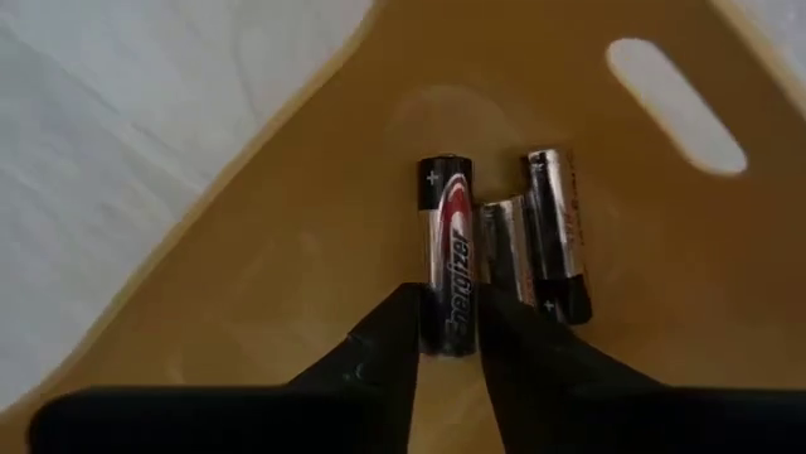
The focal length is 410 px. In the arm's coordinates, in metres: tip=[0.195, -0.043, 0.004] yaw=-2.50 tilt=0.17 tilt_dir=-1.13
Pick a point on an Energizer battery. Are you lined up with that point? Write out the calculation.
Energizer battery: pixel (448, 252)
Going straight down, the gripper lands at: (446, 299)
Gap right in the picture ≈ -0.001 m
Gap up in the picture ≈ 0.015 m
Picture right, in the arm's axes = (cos(yaw), sin(yaw)) = (cos(-2.50), sin(-2.50)) = (-0.801, -0.598)
Picture up, in the arm's axes = (-sin(yaw), cos(yaw)) = (0.598, -0.801)
Move = gap right · picture right + gap up · picture up = -0.001 · (-0.801, -0.598) + 0.015 · (0.598, -0.801) = (0.010, -0.011) m
Goal = tip + move = (0.195, -0.043) + (0.010, -0.011) = (0.205, -0.054) m
Distance to move = √(0.010² + (-0.011)²) = 0.015 m
Lined up (within 0.02 m)? 0.015 < 0.02, so yes
